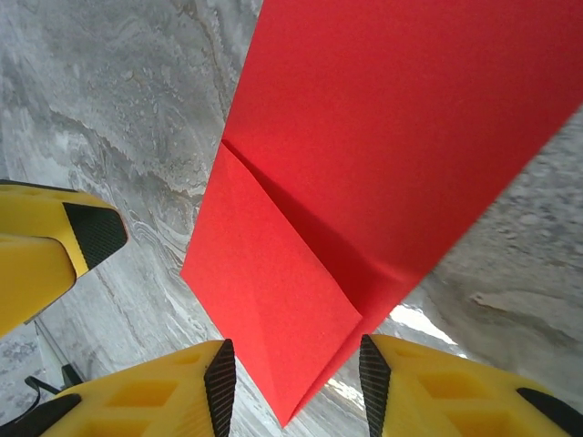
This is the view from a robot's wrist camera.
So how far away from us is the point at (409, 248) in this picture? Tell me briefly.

Maybe 10.0 cm.

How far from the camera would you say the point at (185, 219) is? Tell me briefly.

About 18.4 cm.

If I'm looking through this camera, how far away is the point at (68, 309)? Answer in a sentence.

The point at (68, 309) sits about 43.2 cm away.

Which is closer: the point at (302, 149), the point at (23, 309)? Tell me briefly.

The point at (23, 309).

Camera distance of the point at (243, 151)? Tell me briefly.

14.1 cm from the camera.

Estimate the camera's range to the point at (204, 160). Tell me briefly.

16.1 cm, roughly.

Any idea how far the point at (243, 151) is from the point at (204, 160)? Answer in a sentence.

I'd say 2.9 cm.

